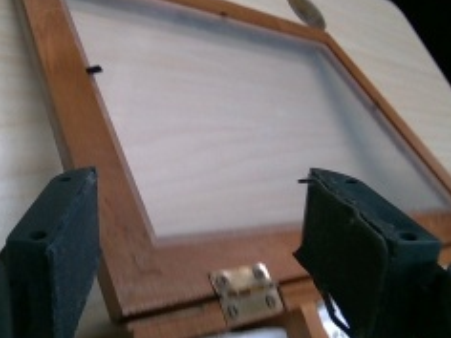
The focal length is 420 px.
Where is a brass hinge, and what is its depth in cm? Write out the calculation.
Position in the image: (245, 287)
Endpoints: (238, 268), (255, 318)
Size in pixels = √((255 - 238)² + (318 - 268)²) = 53 px
True size ≈ 1.6 cm
Depth = focal length · true size / size in pixels = 420 · 1.6 / 53 = 12.7 cm
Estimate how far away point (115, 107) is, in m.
0.205
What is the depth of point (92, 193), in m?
0.094
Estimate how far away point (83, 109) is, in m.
0.149
